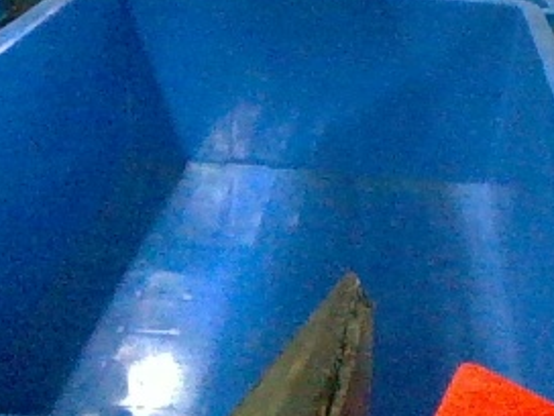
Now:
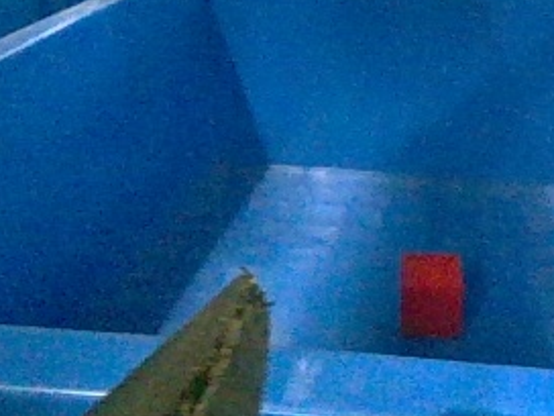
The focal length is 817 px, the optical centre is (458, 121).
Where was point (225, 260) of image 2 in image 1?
[148, 265]
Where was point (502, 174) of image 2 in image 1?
[410, 172]
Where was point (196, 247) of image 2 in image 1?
[120, 253]
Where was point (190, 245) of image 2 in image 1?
[114, 251]
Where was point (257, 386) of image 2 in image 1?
on the gripper
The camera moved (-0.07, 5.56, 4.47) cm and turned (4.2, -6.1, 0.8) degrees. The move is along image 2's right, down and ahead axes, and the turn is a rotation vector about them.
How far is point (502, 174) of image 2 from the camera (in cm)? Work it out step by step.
Same point in image 1: (410, 172)
Lens distortion: small
With the camera's turn undone = (410, 172) rotated by (-4.2, 6.1, -0.8) degrees = (498, 233)
Disparity in y = 233 - 174 = 59 px
Pixels from centre = 233 - 121 = 112 px
Depth = (focal length * move down - pixels from centre * move ahead) / disparity = (817 * 5.56 - 112 * 4.47) / 59 = (4542.52 - 500.64) / 59 = 4041.88 / 59 = 68.5 cm
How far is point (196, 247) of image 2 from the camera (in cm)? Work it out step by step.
Same point in image 1: (120, 253)
Lens distortion: small
With the camera's turn undone = (120, 253) rotated by (-4.2, 6.1, -0.8) degrees = (216, 313)
Disparity in y = 313 - 247 = 66 px
Pixels from centre = 313 - 121 = 192 px
Depth = (focal length * move down - pixels from centre * move ahead) / disparity = (817 * 5.56 - 192 * 4.47) / 66 = (4542.52 - 858.24) / 66 = 3684.28 / 66 = 55.8 cm
